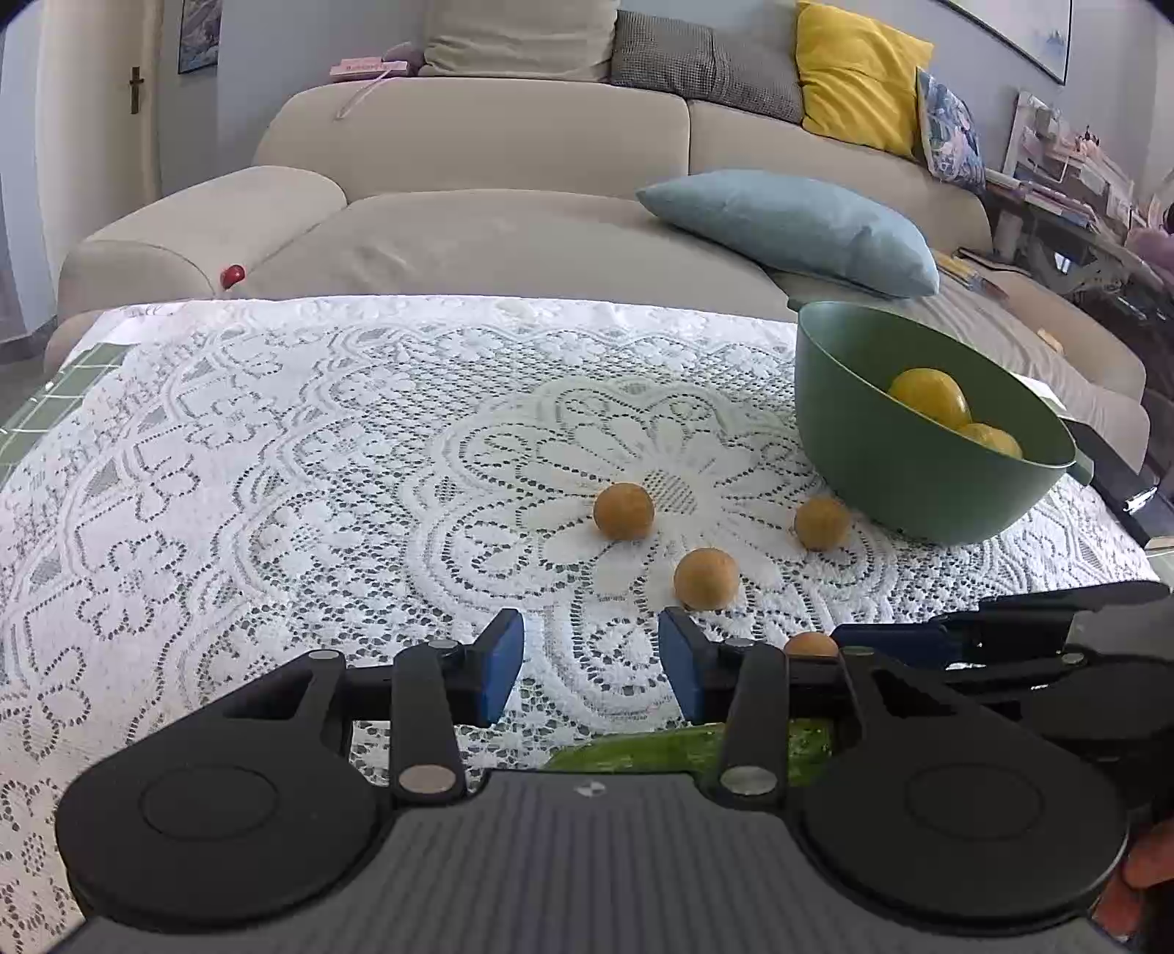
Width of the small brown fruit at pixel (625, 511) please. Measure in meters.
=> A gripper closing on the small brown fruit at pixel (625, 511) needs an opening of about 0.027 meters.
Say which is nearer to the lens: the green bowl or the blue cushion at pixel (789, 223).
=> Of the two, the green bowl and the blue cushion at pixel (789, 223), the one nearest the camera is the green bowl.
